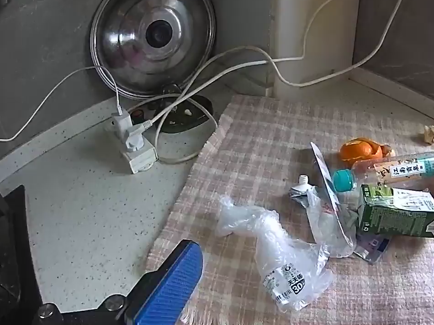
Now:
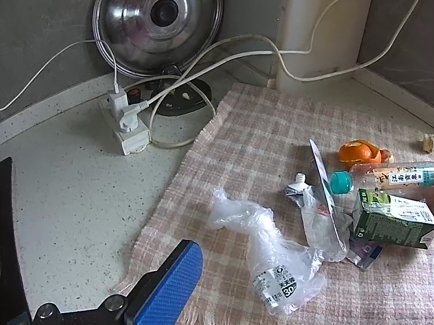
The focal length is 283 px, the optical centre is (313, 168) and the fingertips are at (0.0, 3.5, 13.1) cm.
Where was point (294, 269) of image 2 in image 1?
[302, 266]
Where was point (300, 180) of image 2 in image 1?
[303, 182]
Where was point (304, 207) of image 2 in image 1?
[309, 207]
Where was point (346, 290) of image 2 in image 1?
[356, 284]
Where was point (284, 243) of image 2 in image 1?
[291, 242]
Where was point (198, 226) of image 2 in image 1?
[208, 233]
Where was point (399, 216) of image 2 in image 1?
[403, 207]
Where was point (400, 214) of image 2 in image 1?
[403, 205]
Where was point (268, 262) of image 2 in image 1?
[276, 261]
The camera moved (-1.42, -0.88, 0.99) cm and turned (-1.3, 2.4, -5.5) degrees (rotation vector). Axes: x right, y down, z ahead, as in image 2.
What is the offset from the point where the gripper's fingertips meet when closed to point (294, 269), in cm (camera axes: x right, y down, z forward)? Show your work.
Match in image 1: (302, 266)
Lens distortion: small
With the camera's turn undone = (302, 266) rotated by (1.3, -2.4, 5.5) degrees = (281, 257)
Shift in x = 281 - 294 = -13 px
Pixels from centre = 281 - 313 = -32 px
Depth = (focal length · move right - pixels from centre · move ahead) / shift = (283 · (-1.42) - (-32) · 0.99) / (-13) = (-401.86 - (-31.68)) / (-13) = -370.18 / (-13) = 28.5 cm
Right of the camera ≈ -2.0 cm
Down from the camera ≈ 10.6 cm
Offset = (right, down, depth) - fingertips = (-2.0, 10.6, 28.5) - (0.0, 3.5, 13.1) = (-2.0, 7.1, 15.4) cm
Between the fingers? no
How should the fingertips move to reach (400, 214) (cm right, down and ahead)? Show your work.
Match in image 1: (403, 205)
Lens distortion: small
With the camera's turn undone = (403, 205) rotated by (1.3, -2.4, 5.5) degrees = (386, 206)
Shift in x = 386 - 400 = -14 px
Pixels from centre = 386 - 313 = 73 px
Depth = (focal length · move right - pixels from centre · move ahead) / shift = (283 · (-1.42) - 73 · 0.99) / (-14) = (-401.86 - 72.27) / (-14) = -474.13 / (-14) = 33.9 cm
Right of the camera ≈ 10.8 cm
Down from the camera ≈ 5.8 cm
Offset = (right, down, depth) - fingertips = (10.8, 5.8, 33.9) - (0.0, 3.5, 13.1) = (10.8, 2.3, 20.8) cm
Between the fingers? no
